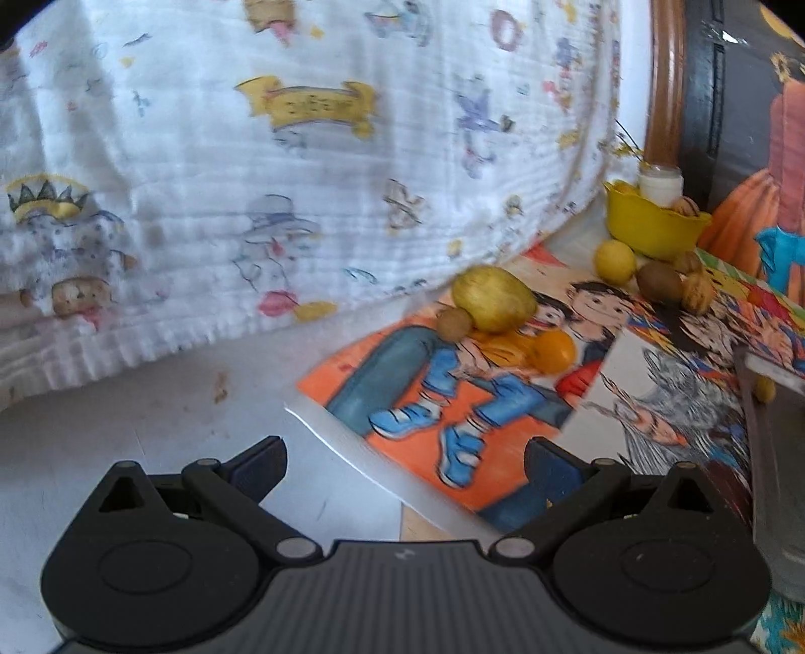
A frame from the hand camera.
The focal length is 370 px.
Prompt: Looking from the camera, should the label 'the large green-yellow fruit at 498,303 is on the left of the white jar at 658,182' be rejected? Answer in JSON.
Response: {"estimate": "no"}

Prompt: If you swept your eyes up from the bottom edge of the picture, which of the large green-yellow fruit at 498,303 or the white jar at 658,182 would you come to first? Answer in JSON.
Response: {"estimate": "the large green-yellow fruit"}

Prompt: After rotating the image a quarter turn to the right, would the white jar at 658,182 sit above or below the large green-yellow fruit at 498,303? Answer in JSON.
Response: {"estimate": "below"}

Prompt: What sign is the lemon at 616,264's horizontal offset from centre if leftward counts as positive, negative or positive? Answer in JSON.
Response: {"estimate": "negative"}

